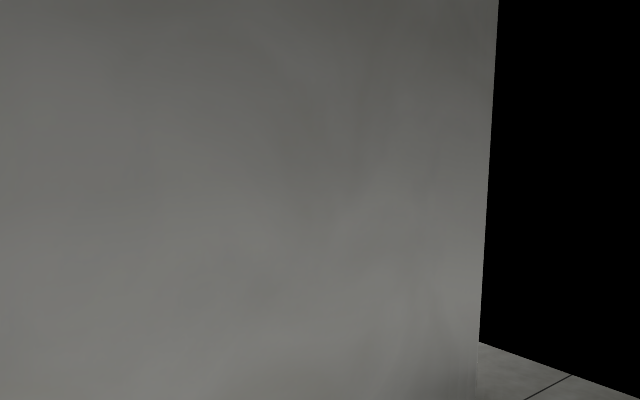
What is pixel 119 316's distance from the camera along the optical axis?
103.6 centimetres

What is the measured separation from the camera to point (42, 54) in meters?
0.91

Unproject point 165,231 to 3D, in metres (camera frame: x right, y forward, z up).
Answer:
(-0.278, 1.073, -0.057)

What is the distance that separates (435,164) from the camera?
1539 millimetres

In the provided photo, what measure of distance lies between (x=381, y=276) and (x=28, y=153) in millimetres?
849

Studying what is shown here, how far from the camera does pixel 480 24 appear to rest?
159.0 centimetres

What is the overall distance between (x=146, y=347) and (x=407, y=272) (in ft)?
2.30

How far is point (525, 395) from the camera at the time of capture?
201.8 centimetres

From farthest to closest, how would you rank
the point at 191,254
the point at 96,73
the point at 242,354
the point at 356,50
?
1. the point at 356,50
2. the point at 242,354
3. the point at 191,254
4. the point at 96,73

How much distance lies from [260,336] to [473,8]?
3.280ft

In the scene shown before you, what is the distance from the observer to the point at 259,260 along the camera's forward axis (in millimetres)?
1215

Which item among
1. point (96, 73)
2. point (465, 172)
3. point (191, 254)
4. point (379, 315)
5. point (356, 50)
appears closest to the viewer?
point (96, 73)

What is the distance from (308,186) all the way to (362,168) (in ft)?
0.53

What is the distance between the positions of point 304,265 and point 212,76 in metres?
0.45

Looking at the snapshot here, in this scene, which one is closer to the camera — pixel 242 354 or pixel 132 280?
pixel 132 280

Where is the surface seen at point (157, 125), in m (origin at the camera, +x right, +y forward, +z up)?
(-0.283, 1.039, 0.130)

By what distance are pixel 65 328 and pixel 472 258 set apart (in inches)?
43.88

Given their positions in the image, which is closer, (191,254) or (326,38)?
(191,254)

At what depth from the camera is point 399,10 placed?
1.39 m

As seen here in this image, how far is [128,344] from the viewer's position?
1.05 m

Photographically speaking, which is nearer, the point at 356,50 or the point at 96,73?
the point at 96,73

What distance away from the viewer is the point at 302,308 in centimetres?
130.5

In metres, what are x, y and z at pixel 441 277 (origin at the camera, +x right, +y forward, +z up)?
(0.329, 1.613, -0.210)
